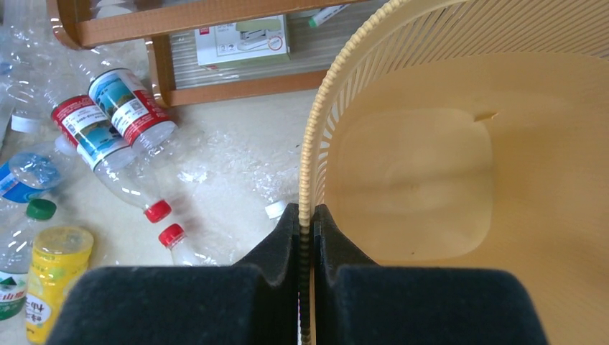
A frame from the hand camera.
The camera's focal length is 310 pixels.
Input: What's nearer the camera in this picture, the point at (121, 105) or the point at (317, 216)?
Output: The point at (317, 216).
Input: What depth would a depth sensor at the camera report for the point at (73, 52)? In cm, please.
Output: 43.5 centimeters.
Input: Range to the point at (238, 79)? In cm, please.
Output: 40.6 centimeters.
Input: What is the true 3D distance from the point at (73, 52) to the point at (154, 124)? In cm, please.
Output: 18.2 centimeters.
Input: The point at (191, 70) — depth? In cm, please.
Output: 41.9 centimeters.
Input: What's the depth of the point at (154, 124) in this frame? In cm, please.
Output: 39.1 centimeters.
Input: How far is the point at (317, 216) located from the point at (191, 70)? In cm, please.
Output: 37.5 centimeters.
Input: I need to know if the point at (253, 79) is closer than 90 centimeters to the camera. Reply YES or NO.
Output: YES.
